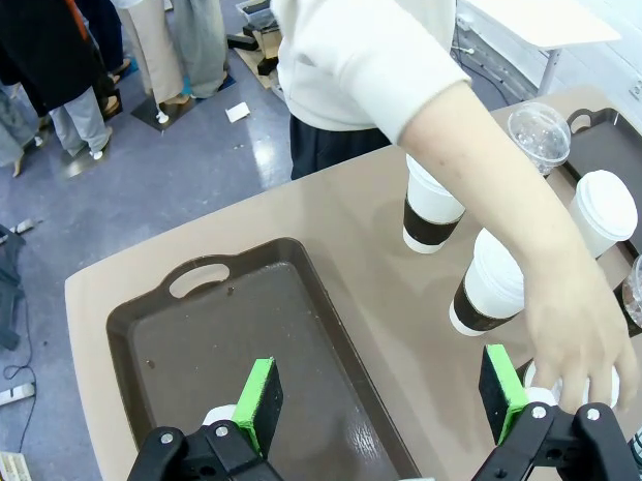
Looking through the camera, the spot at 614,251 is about 48cm away.
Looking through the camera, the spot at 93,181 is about 175cm away.
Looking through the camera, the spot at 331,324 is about 44cm away.
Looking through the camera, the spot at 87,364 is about 44cm away.
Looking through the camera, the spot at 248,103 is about 193cm away.
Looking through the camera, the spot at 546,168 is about 41cm away.
